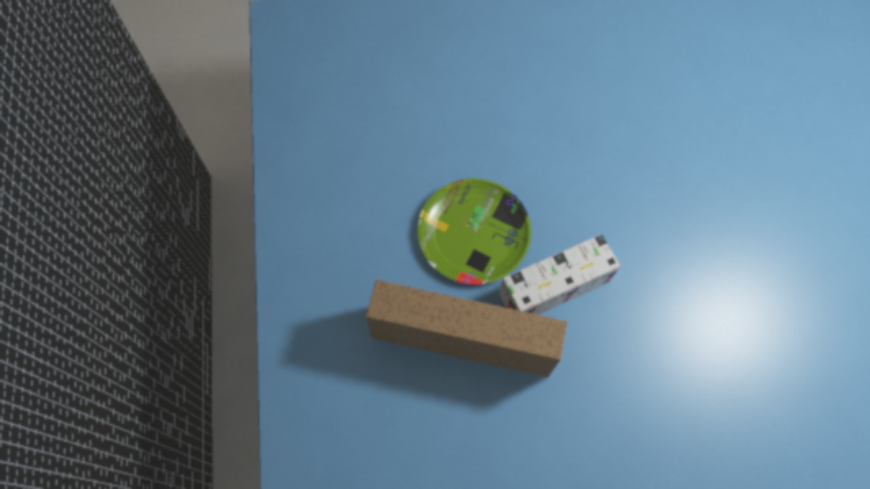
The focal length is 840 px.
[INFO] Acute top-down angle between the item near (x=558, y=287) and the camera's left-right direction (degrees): 25
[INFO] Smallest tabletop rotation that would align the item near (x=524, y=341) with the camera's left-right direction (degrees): 13
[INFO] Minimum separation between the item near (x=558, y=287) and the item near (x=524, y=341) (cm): 1
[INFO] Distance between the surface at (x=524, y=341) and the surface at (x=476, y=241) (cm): 20
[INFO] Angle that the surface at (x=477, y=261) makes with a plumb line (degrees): 90
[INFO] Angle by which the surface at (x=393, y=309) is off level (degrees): 0
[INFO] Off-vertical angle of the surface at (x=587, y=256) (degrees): 90
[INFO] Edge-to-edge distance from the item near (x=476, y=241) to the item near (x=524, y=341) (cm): 5
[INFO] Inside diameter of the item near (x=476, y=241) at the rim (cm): 15
